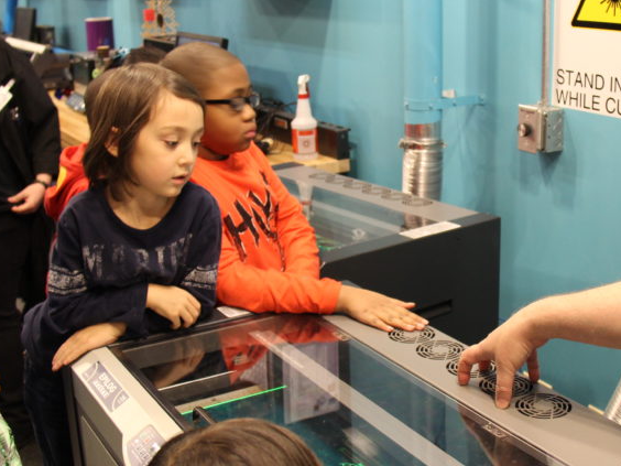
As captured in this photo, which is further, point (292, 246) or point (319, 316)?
point (292, 246)

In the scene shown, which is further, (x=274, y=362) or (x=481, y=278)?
(x=481, y=278)

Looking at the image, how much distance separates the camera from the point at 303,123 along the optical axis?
3113mm

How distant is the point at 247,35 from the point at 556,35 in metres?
1.74

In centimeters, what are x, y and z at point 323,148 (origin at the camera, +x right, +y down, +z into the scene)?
(5, -30, 316)

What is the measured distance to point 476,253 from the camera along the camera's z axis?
2104 millimetres

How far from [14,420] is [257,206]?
1.30 m

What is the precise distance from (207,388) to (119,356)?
0.17 m

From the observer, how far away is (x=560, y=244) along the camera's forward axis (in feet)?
7.96

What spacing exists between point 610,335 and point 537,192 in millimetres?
1350

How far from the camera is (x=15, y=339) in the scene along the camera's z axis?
108 inches

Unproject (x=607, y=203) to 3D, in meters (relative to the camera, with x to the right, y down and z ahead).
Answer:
(0.77, -0.08, 2.24)

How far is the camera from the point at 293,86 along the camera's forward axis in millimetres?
3468

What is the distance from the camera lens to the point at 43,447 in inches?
71.8

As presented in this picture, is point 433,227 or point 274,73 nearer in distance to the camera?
point 433,227

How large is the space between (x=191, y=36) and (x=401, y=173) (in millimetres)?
1205

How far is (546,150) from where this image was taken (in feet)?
7.66

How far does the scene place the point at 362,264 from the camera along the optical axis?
6.39ft

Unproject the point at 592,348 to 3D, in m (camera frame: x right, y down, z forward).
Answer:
(0.77, 0.32, 2.36)

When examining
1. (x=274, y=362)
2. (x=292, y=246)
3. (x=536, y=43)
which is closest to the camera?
(x=274, y=362)

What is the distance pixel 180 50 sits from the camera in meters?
1.89

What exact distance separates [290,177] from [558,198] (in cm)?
77

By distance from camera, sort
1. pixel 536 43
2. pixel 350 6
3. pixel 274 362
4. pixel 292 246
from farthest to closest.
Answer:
pixel 350 6
pixel 536 43
pixel 292 246
pixel 274 362
